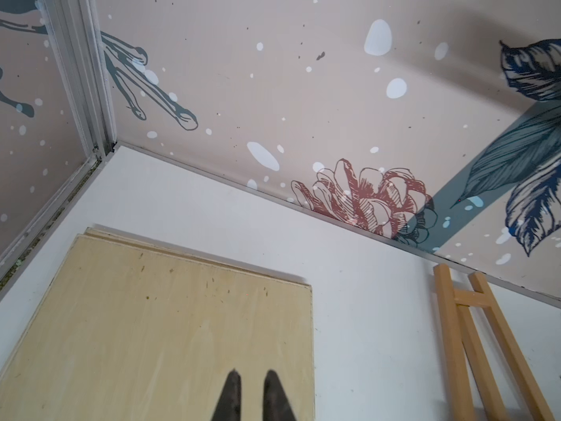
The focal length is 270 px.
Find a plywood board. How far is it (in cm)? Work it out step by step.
Position in the image: (159, 349)
Opposite edges: (14, 350), (313, 350)
Size in the image = 313 - 14 = 299 px
Real size ≈ 30.5 cm
Distance = focal length * real size / size in the image = 270 * 30.5 / 299 = 27.5 cm
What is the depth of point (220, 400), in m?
0.080
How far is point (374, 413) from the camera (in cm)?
31.8
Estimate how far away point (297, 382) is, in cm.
29.5
